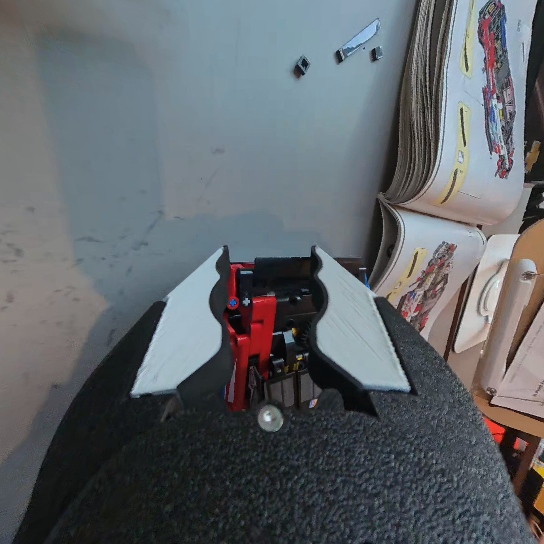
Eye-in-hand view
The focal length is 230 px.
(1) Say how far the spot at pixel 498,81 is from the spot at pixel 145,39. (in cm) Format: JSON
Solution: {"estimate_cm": 32.9}
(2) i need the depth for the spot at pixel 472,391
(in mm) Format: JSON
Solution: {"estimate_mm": 385}
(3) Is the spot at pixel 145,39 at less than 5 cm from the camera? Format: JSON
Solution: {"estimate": false}
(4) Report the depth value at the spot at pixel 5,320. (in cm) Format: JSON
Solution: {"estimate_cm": 12.2}
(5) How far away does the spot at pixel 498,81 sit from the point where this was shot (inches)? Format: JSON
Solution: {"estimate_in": 9.2}
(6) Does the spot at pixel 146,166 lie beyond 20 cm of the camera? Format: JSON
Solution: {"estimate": false}
